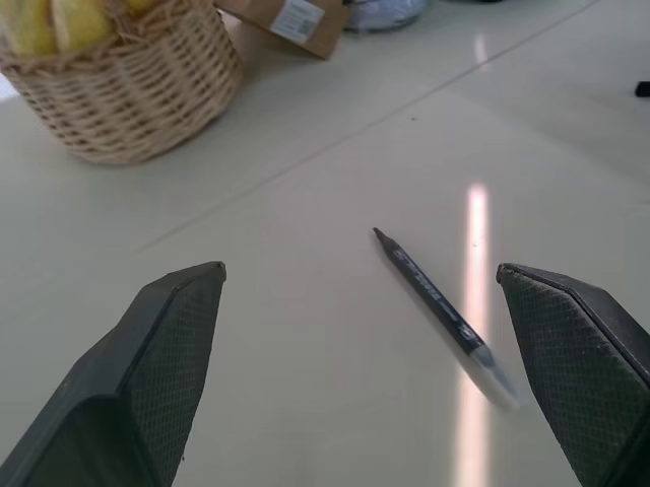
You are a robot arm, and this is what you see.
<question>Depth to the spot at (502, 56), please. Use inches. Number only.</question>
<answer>15.8</answer>
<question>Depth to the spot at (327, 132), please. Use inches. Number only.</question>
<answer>14.1</answer>
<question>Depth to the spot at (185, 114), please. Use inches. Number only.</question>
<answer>14.5</answer>
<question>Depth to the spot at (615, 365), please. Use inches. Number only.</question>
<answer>2.4</answer>
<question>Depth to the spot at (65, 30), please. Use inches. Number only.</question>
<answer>11.7</answer>
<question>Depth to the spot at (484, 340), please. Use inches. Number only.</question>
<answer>8.4</answer>
